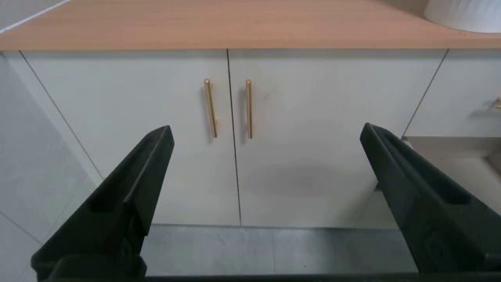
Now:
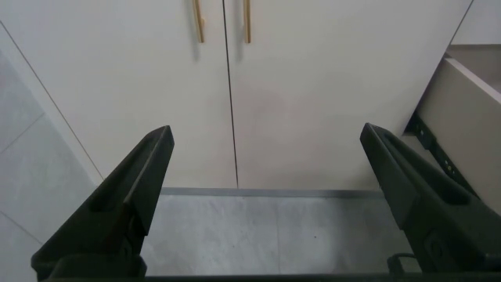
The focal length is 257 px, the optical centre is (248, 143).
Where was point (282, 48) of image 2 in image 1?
[276, 137]
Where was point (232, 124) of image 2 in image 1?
[237, 183]
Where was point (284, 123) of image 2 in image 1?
[279, 182]
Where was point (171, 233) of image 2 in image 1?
[184, 261]
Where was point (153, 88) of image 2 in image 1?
[175, 160]
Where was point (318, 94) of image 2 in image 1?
[305, 164]
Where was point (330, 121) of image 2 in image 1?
[316, 181]
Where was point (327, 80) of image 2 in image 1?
[312, 156]
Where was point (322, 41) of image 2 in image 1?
[307, 133]
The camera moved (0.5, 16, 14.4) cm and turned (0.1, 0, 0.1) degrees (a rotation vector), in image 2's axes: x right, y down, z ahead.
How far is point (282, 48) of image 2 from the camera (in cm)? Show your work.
Match in image 1: (276, 137)
Lens distortion: small
Without the rotation = (276, 137) rotated by (-0.1, 0, -0.1) degrees = (276, 137)
Disparity in y = 137 - 48 = 89 px
Pixels from centre = 137 - 143 = -6 px
Depth = (focal length × move down - pixels from centre × move ahead) / disparity = (257 × 16 - (-6) × 14.4) / 89 = (4112 - (-86.4)) / 89 = 4198.4 / 89 = 47.2 cm
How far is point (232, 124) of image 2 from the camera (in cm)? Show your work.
Match in image 1: (237, 183)
Lens distortion: small
Without the rotation = (237, 183) rotated by (-0.1, 0, -0.1) degrees = (237, 183)
Disparity in y = 183 - 124 = 59 px
Pixels from centre = 183 - 143 = 40 px
Depth = (focal length × move down - pixels from centre × move ahead) / disparity = (257 × 16 - 40 × 14.4) / 59 = (4112 - 576) / 59 = 3536 / 59 = 59.9 cm
